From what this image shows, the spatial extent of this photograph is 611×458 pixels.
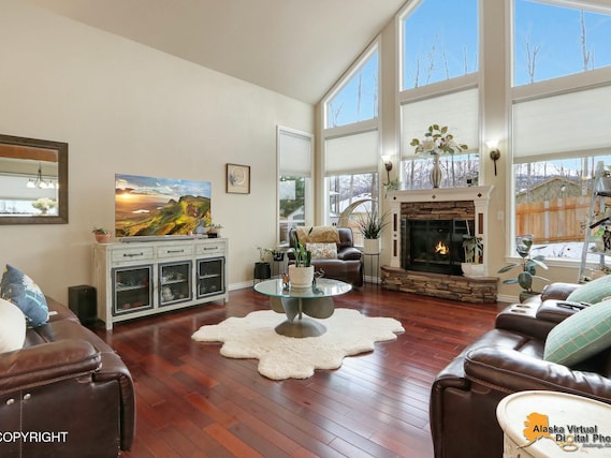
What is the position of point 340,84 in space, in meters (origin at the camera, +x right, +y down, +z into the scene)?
(0.68, -2.82, 6.70)

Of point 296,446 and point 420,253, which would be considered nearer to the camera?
point 296,446

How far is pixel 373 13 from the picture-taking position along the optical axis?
18.5ft

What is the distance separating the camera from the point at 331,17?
5294 millimetres

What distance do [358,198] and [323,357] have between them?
4.17 meters

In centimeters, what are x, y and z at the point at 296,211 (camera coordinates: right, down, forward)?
(-18, -34, 684)

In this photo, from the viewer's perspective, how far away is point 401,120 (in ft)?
19.4

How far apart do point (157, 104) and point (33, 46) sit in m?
1.39

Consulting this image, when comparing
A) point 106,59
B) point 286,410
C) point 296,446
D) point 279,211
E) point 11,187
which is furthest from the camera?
point 279,211

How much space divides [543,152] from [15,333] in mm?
5727

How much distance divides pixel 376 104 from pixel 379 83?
0.36m

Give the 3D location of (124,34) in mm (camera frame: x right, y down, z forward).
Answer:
(-2298, -2457, 4257)

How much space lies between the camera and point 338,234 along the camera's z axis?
20.4 ft

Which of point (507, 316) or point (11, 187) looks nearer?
point (507, 316)

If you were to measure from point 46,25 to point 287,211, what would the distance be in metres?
4.32

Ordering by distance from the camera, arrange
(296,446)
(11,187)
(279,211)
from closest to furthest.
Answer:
1. (296,446)
2. (11,187)
3. (279,211)

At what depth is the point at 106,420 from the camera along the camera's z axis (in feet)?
4.95

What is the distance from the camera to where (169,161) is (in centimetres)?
478

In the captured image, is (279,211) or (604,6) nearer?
(604,6)

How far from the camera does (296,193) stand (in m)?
6.85

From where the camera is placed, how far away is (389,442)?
187cm

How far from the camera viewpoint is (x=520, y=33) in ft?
16.0

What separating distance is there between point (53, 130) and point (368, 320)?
13.6 feet
